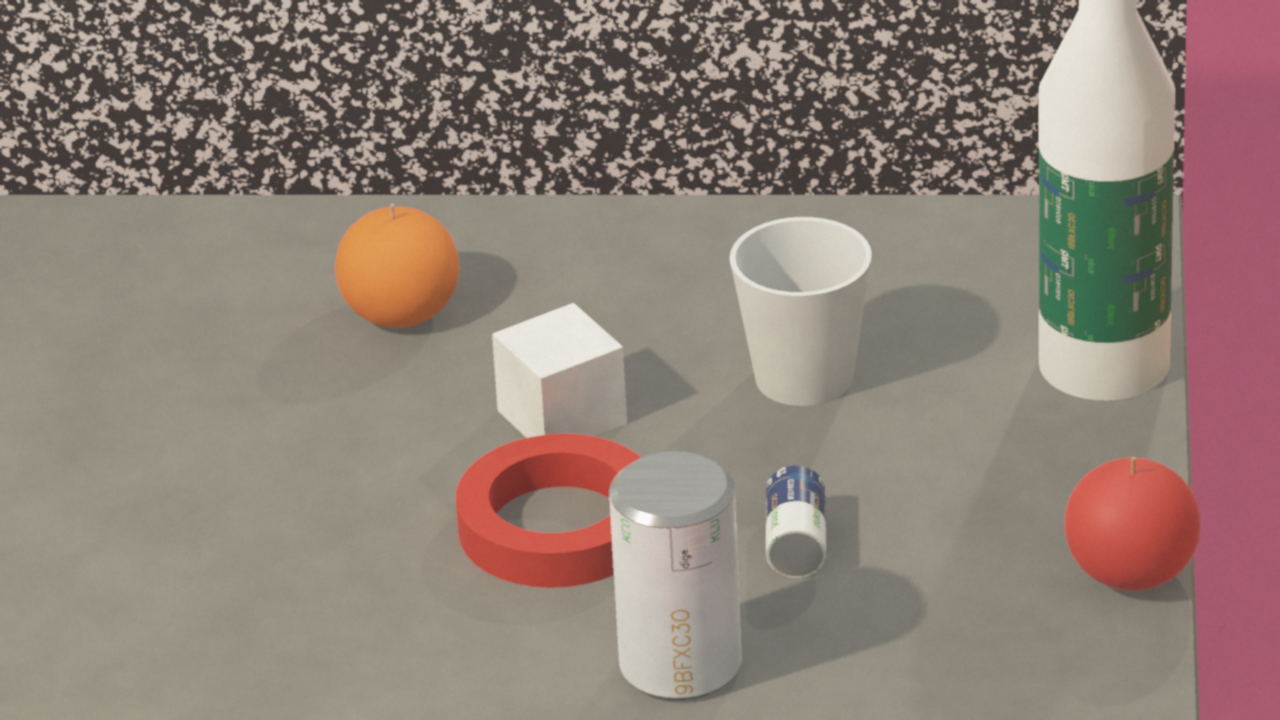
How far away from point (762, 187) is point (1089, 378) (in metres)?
0.61

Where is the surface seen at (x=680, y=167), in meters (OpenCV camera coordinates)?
(0.028, -0.132, 3.479)

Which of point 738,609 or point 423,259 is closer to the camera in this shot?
point 738,609

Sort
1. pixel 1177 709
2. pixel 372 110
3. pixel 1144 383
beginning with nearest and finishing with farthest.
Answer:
pixel 1177 709 < pixel 1144 383 < pixel 372 110

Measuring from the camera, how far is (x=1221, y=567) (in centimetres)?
388.4

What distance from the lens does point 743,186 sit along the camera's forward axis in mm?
3485

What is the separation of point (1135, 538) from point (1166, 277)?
0.732 feet

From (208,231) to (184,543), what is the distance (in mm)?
320

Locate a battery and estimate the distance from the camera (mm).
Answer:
(795, 522), 2779 mm

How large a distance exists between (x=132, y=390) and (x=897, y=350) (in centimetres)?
44.9

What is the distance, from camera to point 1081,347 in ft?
9.52

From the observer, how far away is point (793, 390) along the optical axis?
114.96 inches

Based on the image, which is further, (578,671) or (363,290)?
(363,290)

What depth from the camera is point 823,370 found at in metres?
2.91

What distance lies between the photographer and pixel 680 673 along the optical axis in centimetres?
269.3

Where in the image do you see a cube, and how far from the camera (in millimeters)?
(560, 375), 2874 millimeters

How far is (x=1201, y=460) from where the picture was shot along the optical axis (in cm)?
400.0

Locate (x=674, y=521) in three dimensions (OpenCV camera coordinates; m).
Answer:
(0.018, 0.084, 2.638)

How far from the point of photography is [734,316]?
9.862 feet
